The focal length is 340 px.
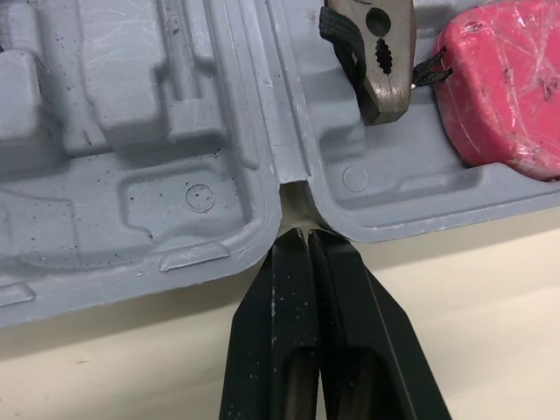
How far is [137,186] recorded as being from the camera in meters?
0.092

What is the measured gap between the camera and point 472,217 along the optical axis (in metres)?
0.092

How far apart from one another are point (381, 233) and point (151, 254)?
5.6 centimetres

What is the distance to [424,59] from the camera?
0.367ft

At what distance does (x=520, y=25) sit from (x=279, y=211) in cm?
9.6

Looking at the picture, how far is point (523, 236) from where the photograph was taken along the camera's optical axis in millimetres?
114

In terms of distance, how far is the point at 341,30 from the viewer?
78 millimetres

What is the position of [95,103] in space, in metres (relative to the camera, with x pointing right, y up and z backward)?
(-0.045, 0.028, -0.084)

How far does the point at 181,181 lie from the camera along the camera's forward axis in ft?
0.308

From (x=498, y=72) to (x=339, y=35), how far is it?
0.055 metres

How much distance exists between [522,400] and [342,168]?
93mm

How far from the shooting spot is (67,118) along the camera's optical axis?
0.292 feet

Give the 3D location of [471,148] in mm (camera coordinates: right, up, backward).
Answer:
(60, 21, -105)

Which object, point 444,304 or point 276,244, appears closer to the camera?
point 276,244

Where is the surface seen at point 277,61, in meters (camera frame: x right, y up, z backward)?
(0.000, 0.041, -0.092)

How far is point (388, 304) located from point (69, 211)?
0.266 ft

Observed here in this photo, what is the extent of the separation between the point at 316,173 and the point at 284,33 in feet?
0.132

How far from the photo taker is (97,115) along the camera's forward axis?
0.084 meters

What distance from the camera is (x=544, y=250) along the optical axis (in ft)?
0.377

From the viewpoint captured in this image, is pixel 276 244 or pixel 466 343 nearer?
pixel 276 244
